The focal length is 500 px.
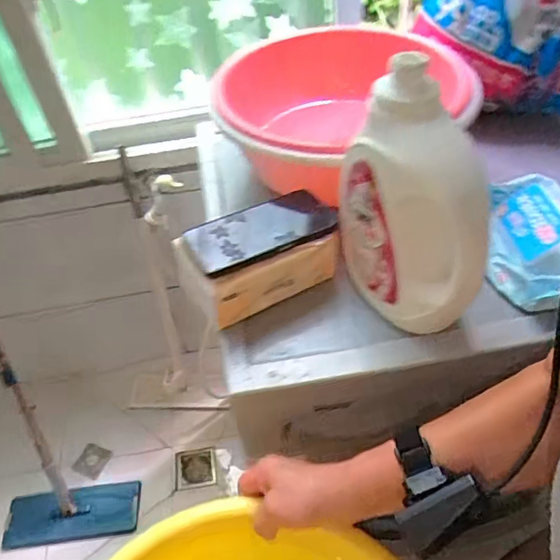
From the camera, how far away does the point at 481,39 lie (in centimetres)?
73.4

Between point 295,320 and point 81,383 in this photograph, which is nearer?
point 295,320

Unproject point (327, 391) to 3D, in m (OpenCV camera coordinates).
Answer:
(0.049, 0.114, 0.515)

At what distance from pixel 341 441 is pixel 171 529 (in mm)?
203

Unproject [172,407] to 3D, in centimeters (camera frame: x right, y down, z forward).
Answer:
(-30.9, 36.6, 144.5)

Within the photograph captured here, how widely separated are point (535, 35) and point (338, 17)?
0.450 meters

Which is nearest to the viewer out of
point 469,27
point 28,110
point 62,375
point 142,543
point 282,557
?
point 142,543

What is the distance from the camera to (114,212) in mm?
1200

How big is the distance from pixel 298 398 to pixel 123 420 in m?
1.070

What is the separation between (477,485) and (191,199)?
34.32 inches

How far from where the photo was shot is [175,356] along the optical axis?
61.86 inches

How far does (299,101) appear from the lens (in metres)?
0.846

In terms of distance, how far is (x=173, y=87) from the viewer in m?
1.075

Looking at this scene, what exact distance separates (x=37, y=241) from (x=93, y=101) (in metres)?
0.397

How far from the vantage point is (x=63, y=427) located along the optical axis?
1412mm

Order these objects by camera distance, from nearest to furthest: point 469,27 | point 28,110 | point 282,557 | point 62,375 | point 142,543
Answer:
point 142,543
point 282,557
point 469,27
point 28,110
point 62,375

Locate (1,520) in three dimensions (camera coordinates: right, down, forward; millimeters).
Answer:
(-686, 591, 1239)

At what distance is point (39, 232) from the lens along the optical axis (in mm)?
1205

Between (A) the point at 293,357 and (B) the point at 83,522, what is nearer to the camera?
(A) the point at 293,357

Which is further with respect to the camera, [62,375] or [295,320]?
[62,375]

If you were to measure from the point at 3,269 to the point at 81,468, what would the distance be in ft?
1.900

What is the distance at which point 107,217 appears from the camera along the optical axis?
1.214 m

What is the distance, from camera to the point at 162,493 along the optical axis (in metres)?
1.322
